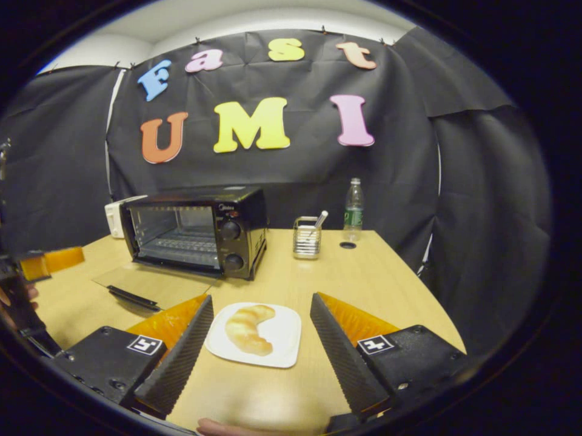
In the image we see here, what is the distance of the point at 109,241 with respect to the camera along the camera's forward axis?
54.0cm

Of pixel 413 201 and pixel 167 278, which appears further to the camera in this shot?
pixel 413 201

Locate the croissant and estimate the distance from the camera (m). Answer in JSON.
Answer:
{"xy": [247, 328], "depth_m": 0.224}

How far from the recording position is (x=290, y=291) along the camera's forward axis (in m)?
0.371

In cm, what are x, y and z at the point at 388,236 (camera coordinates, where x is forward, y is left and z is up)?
(82.6, -46.2, -9.3)

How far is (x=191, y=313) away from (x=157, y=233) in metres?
0.496

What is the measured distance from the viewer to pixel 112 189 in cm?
75.4

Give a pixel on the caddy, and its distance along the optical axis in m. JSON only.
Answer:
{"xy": [306, 237], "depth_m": 0.516}

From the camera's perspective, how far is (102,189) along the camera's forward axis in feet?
2.160

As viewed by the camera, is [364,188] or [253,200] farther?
[364,188]

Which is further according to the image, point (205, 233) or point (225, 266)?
point (205, 233)

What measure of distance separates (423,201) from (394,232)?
22.9 centimetres

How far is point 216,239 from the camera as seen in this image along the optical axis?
1.190ft

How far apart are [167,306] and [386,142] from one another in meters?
1.005

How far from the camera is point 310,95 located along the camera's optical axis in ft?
2.412

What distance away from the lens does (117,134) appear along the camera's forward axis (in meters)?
0.655

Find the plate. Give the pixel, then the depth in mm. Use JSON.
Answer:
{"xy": [287, 339], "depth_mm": 227}

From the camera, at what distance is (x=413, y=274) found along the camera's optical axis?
1.314 feet

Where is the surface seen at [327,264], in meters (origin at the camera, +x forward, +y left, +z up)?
(0.483, -0.097, -0.136)

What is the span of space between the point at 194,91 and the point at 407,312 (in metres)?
1.290
